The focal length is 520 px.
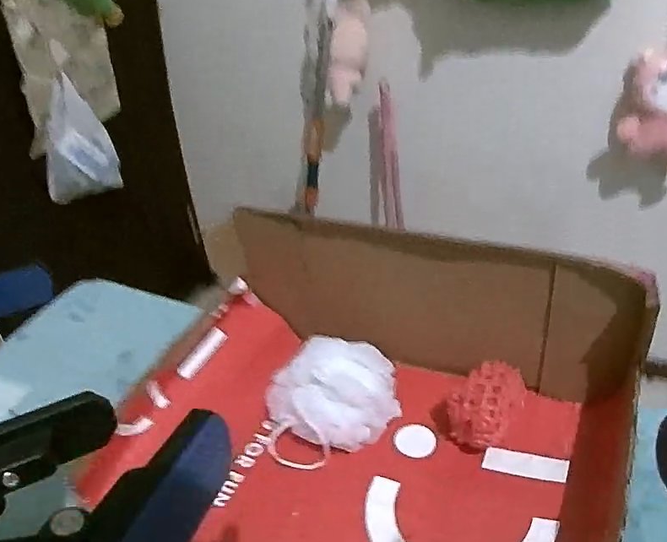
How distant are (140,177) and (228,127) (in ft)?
1.046

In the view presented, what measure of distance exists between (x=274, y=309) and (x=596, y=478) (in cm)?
32.5

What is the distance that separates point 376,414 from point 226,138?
1328mm

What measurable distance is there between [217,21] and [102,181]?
547 mm

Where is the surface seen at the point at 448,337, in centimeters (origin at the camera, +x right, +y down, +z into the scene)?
(9.4, 5.5, 41.7)

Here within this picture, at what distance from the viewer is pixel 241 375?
454 millimetres

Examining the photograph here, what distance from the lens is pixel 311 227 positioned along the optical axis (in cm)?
42.7

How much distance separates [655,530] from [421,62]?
3.540 feet

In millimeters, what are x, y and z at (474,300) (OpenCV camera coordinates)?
(107, 23, 385)

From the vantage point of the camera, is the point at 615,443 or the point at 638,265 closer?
the point at 615,443

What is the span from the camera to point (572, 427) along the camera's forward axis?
0.367 meters

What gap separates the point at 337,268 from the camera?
0.436 metres

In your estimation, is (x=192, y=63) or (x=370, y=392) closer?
(x=370, y=392)

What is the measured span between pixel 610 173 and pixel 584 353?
33.30 inches

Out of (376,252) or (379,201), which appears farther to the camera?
(379,201)

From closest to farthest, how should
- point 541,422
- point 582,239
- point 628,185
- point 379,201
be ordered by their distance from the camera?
point 541,422 → point 628,185 → point 582,239 → point 379,201

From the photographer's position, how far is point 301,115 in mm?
1368

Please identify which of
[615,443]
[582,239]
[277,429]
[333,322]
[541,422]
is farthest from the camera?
[582,239]

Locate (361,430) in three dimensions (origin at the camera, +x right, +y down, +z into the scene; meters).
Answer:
(0.018, 0.118, 0.370)

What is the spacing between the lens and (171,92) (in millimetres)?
1562

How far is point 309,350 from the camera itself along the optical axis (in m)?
0.398

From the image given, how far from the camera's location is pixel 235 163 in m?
1.581

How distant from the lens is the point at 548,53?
96.3 cm
